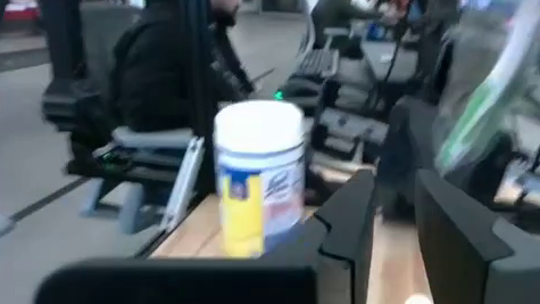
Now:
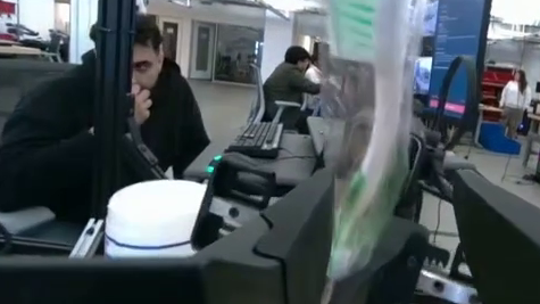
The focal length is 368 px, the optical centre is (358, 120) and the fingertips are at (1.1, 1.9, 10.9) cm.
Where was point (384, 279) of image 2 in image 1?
[479, 172]
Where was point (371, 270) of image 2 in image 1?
[475, 163]
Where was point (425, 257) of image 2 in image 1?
[510, 159]
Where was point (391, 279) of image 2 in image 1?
[483, 174]
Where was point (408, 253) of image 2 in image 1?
[498, 154]
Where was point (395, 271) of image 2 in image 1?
[486, 168]
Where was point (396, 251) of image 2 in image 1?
[489, 152]
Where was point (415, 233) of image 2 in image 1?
[503, 139]
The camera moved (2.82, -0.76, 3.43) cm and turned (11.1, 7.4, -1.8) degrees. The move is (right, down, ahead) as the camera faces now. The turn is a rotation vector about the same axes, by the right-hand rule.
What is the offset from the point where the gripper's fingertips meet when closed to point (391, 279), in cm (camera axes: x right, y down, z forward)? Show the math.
In image 1: (483, 174)
Lens distortion: small
Corrected for the turn = (483, 174) rotated by (-11.1, -7.4, 1.8) degrees = (434, 250)
Disparity in x = 434 − 391 = 43 px
Pixels from centre = 434 − 358 = 76 px
Depth = (focal length × move right − pixels from centre × move ahead) ÷ disparity = (368 × 2.82 − 76 × 3.43) ÷ 43 = (1037.76 − 260.68) ÷ 43 = 777.08 ÷ 43 = 18.1 cm
Right of the camera = (x − centre x) × depth ÷ focal length = (391 − 358) × 18.1 ÷ 368 = 1.6 cm
Down from the camera = (y − centre y) × depth ÷ focal length = (279 − 120) × 18.1 ÷ 368 = 7.8 cm
Offset = (right, down, depth) − fingertips = (1.6, 7.8, 18.1) − (1.1, 1.9, 10.9) = (0.5, 5.9, 7.2) cm
Between the fingers? no
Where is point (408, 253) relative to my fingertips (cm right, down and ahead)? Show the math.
In image 1: (498, 154)
Lens distortion: small
Corrected for the turn = (498, 154) rotated by (-11.1, -7.4, 1.8) degrees = (448, 229)
Disparity in x = 448 − 408 = 40 px
Pixels from centre = 448 − 358 = 90 px
Depth = (focal length × move right − pixels from centre × move ahead) ÷ disparity = (368 × 2.82 − 90 × 3.43) ÷ 40 = (1037.76 − 308.7) ÷ 40 = 729.06 ÷ 40 = 18.2 cm
Right of the camera = (x − centre x) × depth ÷ focal length = (408 − 358) × 18.2 ÷ 368 = 2.5 cm
Down from the camera = (y − centre y) × depth ÷ focal length = (253 − 120) × 18.2 ÷ 368 = 6.6 cm
Offset = (right, down, depth) − fingertips = (2.5, 6.6, 18.2) − (1.1, 1.9, 10.9) = (1.4, 4.7, 7.3) cm
Between the fingers? no
